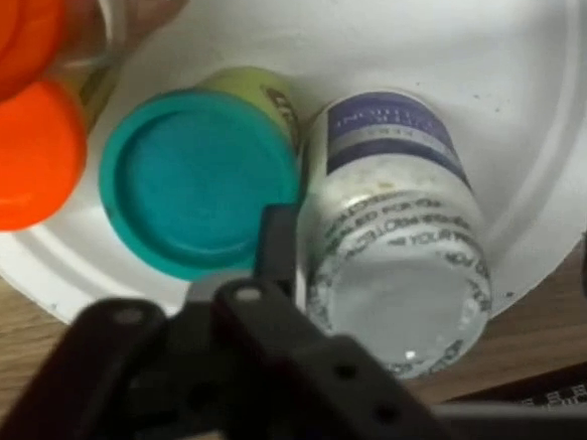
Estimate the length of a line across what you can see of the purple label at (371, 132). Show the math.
Physical size ≈ 3.3 cm
Edges: (327, 129), (450, 139)
Size in pixels = √((450 − 327)² + (139 − 129)²) = 123 px
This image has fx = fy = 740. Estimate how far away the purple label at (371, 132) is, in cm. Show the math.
Distance = focal length × physical size ÷ size in pixels = 740 × 3.3 ÷ 123 = 19.9 cm
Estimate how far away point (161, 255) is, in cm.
18.4
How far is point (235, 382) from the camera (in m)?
0.115
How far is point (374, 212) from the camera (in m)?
0.158
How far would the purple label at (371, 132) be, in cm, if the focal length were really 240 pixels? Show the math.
Distance = focal length × physical size ÷ size in pixels = 240 × 3.3 ÷ 123 = 6.4 cm
